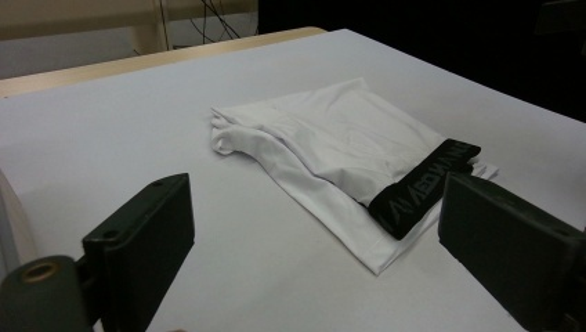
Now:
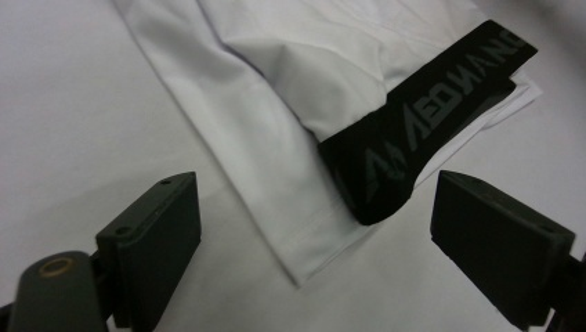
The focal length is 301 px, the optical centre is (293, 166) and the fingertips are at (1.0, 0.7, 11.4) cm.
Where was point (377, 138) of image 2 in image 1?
[393, 196]
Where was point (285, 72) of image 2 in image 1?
[345, 180]
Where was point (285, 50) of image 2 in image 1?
[343, 171]
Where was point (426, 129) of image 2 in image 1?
[423, 195]
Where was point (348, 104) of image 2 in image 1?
[376, 185]
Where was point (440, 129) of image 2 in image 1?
[431, 194]
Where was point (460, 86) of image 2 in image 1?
[438, 172]
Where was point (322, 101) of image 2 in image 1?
[364, 187]
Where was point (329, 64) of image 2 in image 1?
[363, 172]
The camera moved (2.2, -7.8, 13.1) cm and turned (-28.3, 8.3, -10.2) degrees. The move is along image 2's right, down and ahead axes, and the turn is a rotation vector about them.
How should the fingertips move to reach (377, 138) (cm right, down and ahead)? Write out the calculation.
Match in image 1: (393, 196)
Lens distortion: small
Corrected for the turn = (393, 196) rotated by (28.3, -8.3, 10.2) degrees = (357, 58)
Parallax in y = 58 - 138 = -80 px
Pixels from centre = 58 - 166 = -108 px
Depth = (focal length * move down - pixels from centre * move ahead) / parallax = (301 * (-7.8) - (-108) * 13.1) / (-80) = (-2347.8 - (-1414.8)) / (-80) = -933 / (-80) = 11.7 cm
Right of the camera = (x - centre x) * depth / focal length = (377 - 293) * 11.7 / 301 = 3.3 cm
Down from the camera = (y - centre y) * depth / focal length = (138 - 166) * 11.7 / 301 = -1.1 cm
From the fingertips = (right, down, depth) - fingertips = (3.3, -1.1, 11.7) - (1.0, 0.7, 11.4) = (2.3, -1.8, 0.3) cm
Is that point where the fingertips would close? maybe
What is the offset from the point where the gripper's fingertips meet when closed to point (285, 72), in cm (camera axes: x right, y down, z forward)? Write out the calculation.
Match in image 1: (345, 180)
Lens distortion: small
Corrected for the turn = (345, 180) rotated by (28.3, -8.3, 10.2) degrees = (314, 29)
Parallax in y = 29 - 72 = -43 px
Pixels from centre = 29 - 166 = -137 px
Depth = (focal length * move down - pixels from centre * move ahead) / parallax = (301 * (-7.8) - (-137) * 13.1) / (-43) = (-2347.8 - (-1794.7)) / (-43) = -553.1 / (-43) = 12.9 cm
Right of the camera = (x - centre x) * depth / focal length = (285 - 293) * 12.9 / 301 = -0.3 cm
Down from the camera = (y - centre y) * depth / focal length = (72 - 166) * 12.9 / 301 = -4.0 cm
From the fingertips = (right, down, depth) - fingertips = (-0.3, -4.0, 12.9) - (1.0, 0.7, 11.4) = (-1.3, -4.7, 1.5) cm
Is that point where the fingertips would close? no
